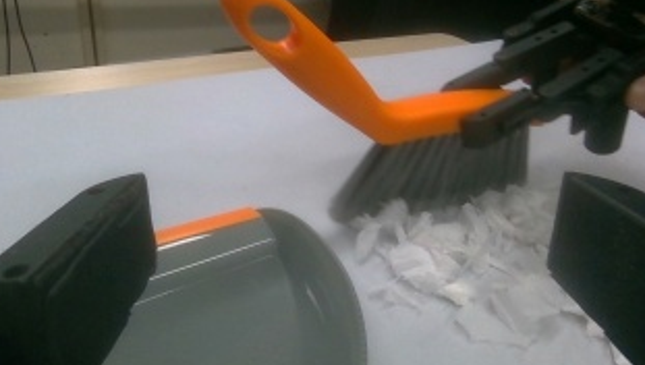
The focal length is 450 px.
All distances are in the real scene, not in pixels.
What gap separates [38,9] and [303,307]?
1.361 meters

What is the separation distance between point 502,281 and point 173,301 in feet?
0.556

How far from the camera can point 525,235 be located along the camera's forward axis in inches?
11.07

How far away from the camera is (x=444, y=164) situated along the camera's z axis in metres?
0.281

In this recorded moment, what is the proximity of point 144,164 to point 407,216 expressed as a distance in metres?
0.169

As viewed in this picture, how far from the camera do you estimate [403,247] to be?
256 millimetres

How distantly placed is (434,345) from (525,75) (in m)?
0.166

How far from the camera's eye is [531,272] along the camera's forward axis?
0.835 feet

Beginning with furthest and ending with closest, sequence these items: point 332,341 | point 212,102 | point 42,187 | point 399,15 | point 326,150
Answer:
point 399,15 > point 212,102 > point 326,150 > point 42,187 > point 332,341

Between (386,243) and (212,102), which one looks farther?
(212,102)

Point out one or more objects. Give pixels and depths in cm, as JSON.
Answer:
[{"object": "brush", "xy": [314, 61], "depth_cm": 19.5}, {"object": "scraps", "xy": [459, 266], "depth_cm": 25.1}, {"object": "dustpan", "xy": [231, 314], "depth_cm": 19.9}]

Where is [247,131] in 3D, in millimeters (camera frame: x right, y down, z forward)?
(-57, -39, 338)

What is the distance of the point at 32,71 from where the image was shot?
123.1 centimetres

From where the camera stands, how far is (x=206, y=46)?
1.616 meters

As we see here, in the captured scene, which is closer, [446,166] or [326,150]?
[446,166]

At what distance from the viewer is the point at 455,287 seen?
0.237 m

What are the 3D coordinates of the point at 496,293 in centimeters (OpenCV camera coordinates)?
(9.0, 5.7, 23.8)

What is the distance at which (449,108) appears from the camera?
24.5 cm
